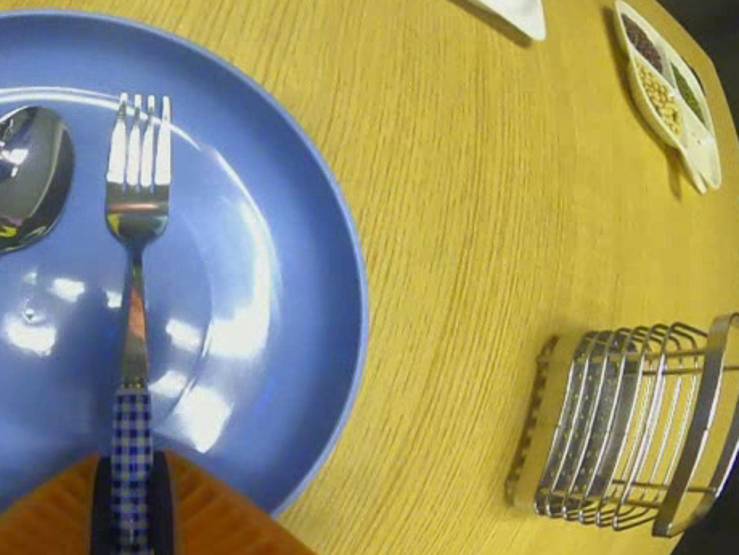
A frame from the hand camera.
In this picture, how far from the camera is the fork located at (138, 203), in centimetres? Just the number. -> 15.6
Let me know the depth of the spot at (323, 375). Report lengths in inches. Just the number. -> 6.6
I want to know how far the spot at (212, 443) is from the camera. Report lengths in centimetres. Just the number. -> 15.8
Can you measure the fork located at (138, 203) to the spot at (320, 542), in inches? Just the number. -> 6.4
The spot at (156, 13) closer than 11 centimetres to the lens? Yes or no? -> no
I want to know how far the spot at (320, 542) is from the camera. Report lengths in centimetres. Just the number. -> 18.5
